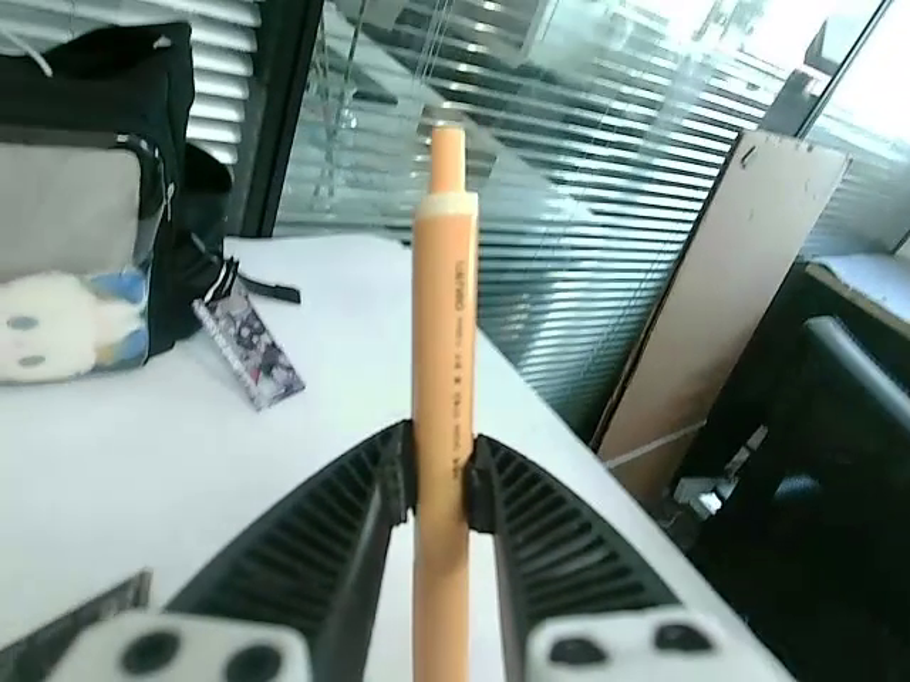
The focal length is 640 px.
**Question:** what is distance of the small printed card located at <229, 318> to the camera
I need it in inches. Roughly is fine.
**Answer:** roughly 20in

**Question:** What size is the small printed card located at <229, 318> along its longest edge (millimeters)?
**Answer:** roughly 93mm

